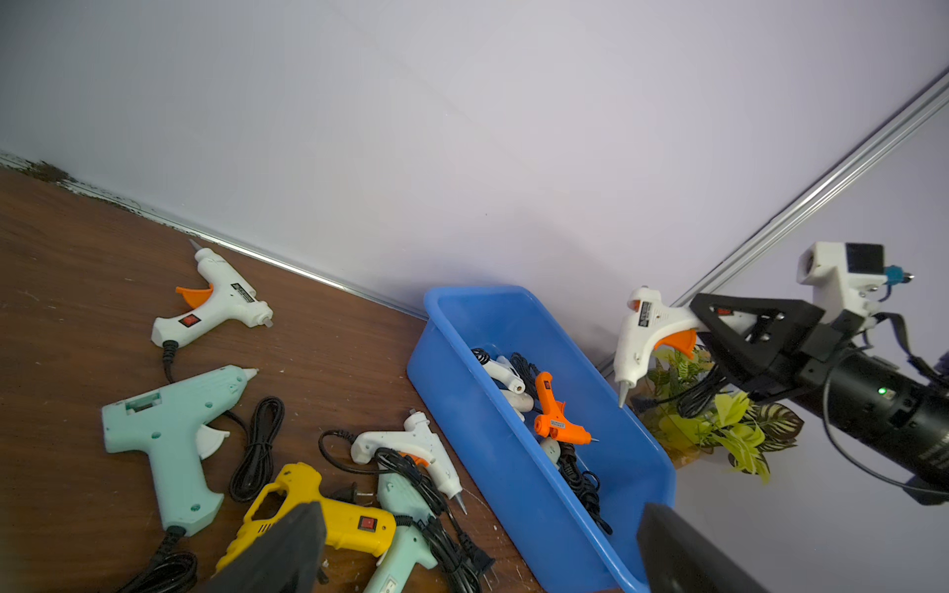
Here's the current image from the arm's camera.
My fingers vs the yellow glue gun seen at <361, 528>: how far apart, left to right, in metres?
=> 0.097 metres left
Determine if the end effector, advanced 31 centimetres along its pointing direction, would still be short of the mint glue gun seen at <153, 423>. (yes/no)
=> no
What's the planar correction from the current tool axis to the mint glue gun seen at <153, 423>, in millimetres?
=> 245 millimetres left / 91 millimetres down
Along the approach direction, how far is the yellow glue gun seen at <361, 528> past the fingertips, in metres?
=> 0.116 metres
